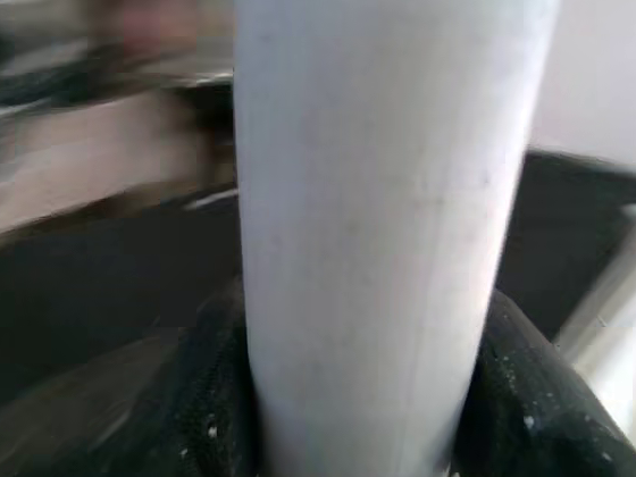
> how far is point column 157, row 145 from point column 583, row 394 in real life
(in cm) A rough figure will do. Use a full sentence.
distance from point column 583, row 394 to point column 157, row 145 is roughly 83 cm
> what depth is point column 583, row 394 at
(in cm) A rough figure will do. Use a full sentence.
In this image, the depth of point column 583, row 394 is roughly 6 cm.
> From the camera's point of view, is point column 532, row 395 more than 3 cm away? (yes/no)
Yes.
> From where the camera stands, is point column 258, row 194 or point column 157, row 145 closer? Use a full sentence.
Point column 258, row 194 and point column 157, row 145 differ in depth, and the closer of them is point column 258, row 194.
